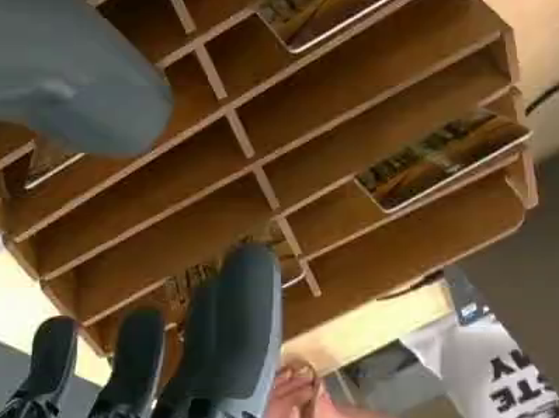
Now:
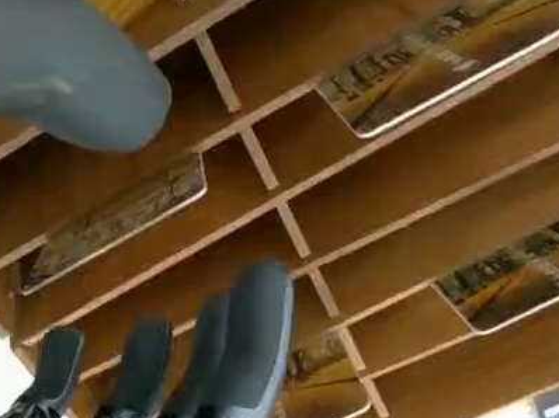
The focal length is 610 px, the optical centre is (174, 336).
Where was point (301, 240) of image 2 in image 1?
[246, 142]
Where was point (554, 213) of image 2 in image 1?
[446, 117]
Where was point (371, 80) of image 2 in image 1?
[300, 6]
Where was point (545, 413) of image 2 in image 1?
[462, 311]
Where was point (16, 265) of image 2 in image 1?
[4, 170]
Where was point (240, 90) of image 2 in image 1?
[195, 15]
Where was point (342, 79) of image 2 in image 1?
[277, 4]
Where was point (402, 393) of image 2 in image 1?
[331, 272]
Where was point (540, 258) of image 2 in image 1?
[435, 152]
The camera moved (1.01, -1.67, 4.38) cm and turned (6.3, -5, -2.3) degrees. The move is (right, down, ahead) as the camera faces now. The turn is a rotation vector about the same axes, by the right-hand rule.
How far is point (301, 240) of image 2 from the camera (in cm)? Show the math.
In image 1: (246, 142)
Lens distortion: small
Without the rotation = (246, 142) rotated by (-6.3, 5, 2.3) degrees = (304, 215)
Parallax in y = 215 − 240 = -25 px
Pixels from centre = 215 − 336 = -121 px
Depth = (focal length × move down − pixels from centre × move ahead) ÷ parallax = (610 × (-1.67) − (-121) × 4.38) ÷ (-25) = (-1018.7 − (-529.98)) ÷ (-25) = -488.72 ÷ (-25) = 19.5 cm
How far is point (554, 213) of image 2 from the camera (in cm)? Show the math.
In image 1: (446, 117)
Lens distortion: small
Without the rotation = (446, 117) rotated by (-6.3, 5, 2.3) degrees = (510, 194)
Parallax in x = 510 − 554 = -44 px
Pixels from centre = 510 − 174 = 336 px
Depth = (focal length × move right − pixels from centre × move ahead) ÷ parallax = (610 × 1.01 − 336 × 4.38) ÷ (-44) = (616.1 − 1471.68) ÷ (-44) = -855.58 ÷ (-44) = 19.4 cm
